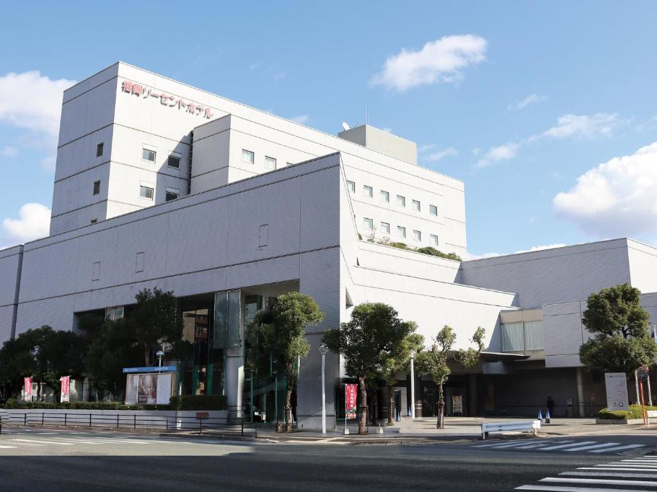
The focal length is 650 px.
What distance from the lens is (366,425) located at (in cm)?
3559

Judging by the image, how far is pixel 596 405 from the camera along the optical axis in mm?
54777

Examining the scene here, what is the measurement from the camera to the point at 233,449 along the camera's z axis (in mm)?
23740

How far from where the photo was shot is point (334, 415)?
3725 cm

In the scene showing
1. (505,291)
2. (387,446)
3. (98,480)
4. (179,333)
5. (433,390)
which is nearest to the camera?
(98,480)

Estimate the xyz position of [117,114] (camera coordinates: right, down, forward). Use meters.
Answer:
(-20.29, -12.61, 62.91)

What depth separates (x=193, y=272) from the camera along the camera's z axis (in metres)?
49.2

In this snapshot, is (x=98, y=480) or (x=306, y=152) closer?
(x=98, y=480)

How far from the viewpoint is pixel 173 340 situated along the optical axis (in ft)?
161

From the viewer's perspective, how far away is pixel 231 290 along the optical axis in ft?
151

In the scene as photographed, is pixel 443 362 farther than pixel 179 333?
No

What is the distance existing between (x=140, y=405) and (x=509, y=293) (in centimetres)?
3966

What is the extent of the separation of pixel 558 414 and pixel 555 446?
3596 centimetres

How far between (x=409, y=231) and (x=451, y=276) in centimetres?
892

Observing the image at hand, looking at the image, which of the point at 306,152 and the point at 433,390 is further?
the point at 306,152

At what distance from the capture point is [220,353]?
49.1m

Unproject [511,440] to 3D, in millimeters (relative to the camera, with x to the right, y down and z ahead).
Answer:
(7788, 8279, 27831)

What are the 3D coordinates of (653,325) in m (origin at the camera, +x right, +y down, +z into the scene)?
(25.18, 6.15, 50.77)

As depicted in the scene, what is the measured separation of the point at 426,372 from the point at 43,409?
29.5 m

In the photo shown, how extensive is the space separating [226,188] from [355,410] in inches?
812

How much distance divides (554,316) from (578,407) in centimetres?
776

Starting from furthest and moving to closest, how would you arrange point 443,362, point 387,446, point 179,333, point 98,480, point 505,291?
point 505,291 → point 179,333 → point 443,362 → point 387,446 → point 98,480

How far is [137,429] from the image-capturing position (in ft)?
131
